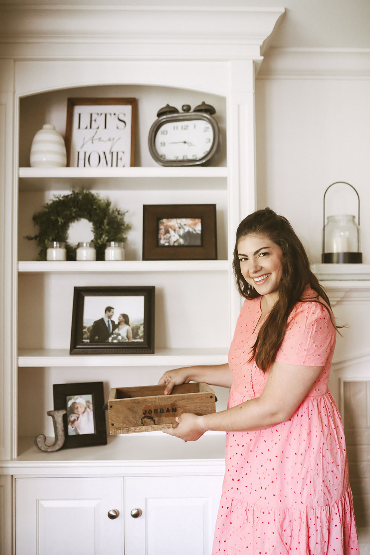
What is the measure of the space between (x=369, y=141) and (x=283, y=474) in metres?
1.64

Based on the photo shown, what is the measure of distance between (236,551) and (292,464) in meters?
0.33

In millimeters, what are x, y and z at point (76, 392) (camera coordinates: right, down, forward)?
(-504, 536, 1894)

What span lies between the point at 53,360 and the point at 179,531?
2.86 feet

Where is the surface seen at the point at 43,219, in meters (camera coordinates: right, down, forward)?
(-0.67, -0.27, 1.93)

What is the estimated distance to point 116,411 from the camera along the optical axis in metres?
1.34

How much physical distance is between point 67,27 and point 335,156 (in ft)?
4.46

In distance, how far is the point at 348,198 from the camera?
2.05m

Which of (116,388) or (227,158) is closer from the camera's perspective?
(116,388)

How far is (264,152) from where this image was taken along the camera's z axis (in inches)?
80.4

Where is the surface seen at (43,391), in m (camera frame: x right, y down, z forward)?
(-0.70, 0.56, 2.00)

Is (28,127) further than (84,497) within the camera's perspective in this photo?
Yes

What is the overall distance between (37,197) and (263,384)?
141 centimetres

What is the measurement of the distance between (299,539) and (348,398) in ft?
2.85

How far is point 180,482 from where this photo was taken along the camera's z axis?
5.49ft

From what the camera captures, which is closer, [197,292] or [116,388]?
[116,388]

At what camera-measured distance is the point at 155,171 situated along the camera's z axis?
175 centimetres

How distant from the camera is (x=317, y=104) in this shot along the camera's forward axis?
205cm

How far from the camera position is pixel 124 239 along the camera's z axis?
1963 mm

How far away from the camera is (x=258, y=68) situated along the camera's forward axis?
6.00ft

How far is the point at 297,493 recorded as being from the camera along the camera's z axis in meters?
1.19
